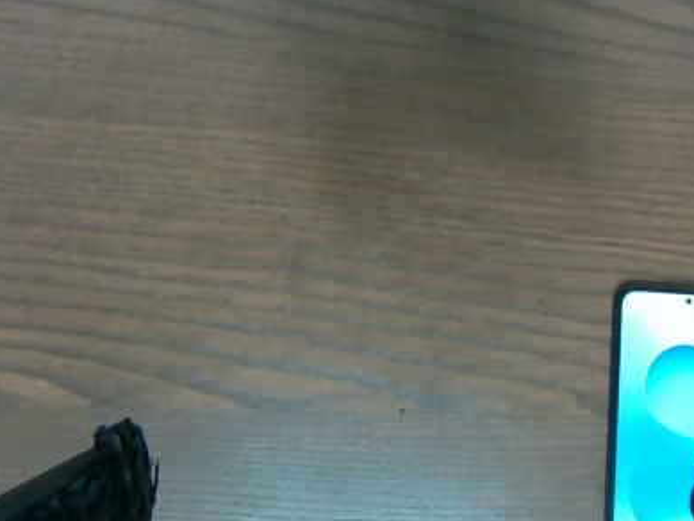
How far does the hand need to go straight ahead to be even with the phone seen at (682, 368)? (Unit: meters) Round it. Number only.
0.18
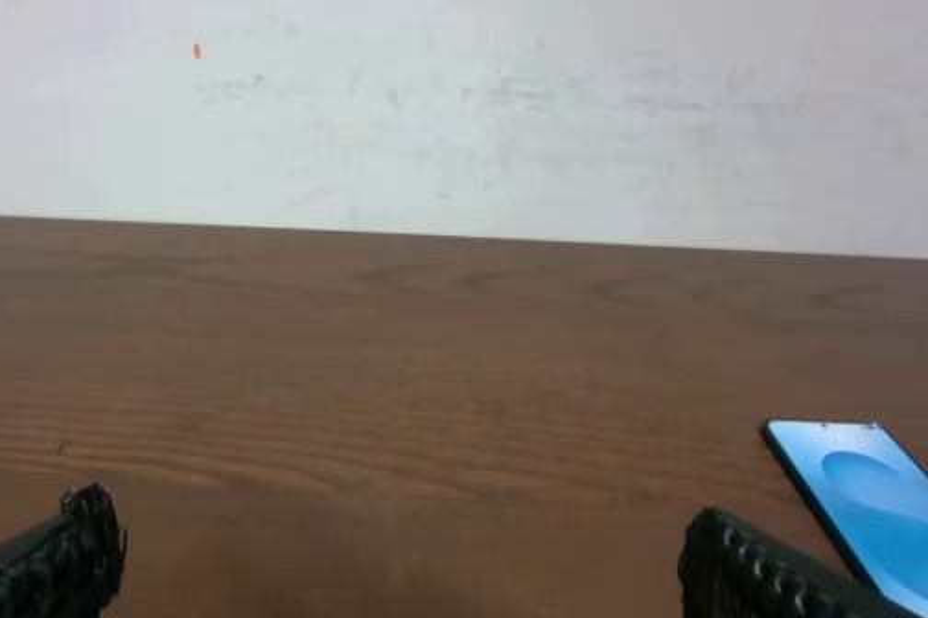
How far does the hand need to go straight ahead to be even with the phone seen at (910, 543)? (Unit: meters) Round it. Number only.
0.15
